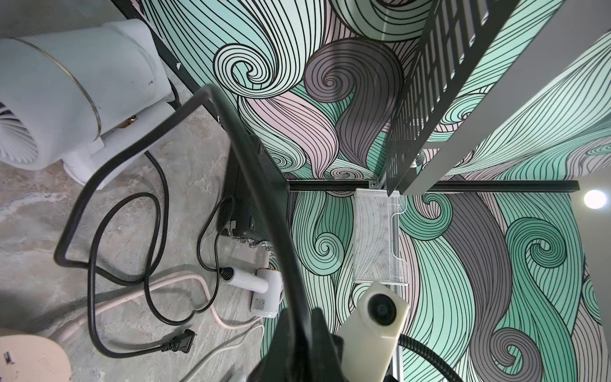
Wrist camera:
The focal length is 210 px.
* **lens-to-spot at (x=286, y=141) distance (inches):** 22
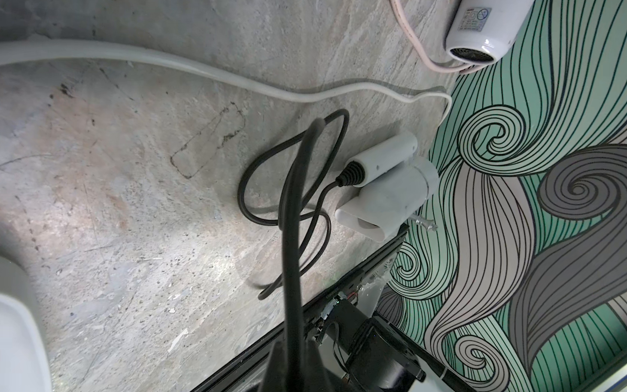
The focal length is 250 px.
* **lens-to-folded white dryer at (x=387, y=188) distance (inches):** 12
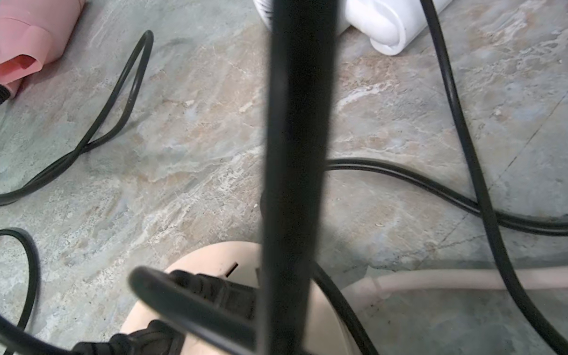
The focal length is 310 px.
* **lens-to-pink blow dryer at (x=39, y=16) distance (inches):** 13
